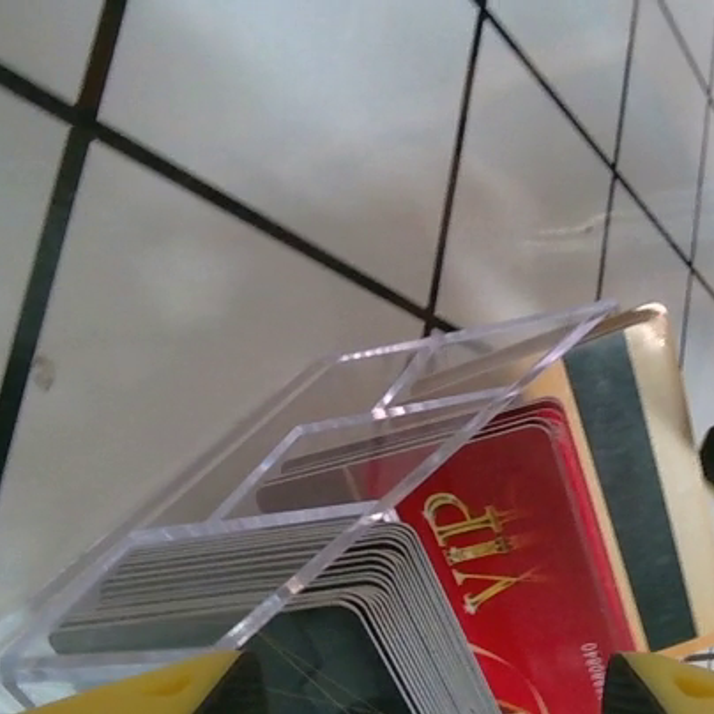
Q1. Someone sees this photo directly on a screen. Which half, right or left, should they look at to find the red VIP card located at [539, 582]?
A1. right

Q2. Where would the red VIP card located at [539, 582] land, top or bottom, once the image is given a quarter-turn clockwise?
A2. bottom

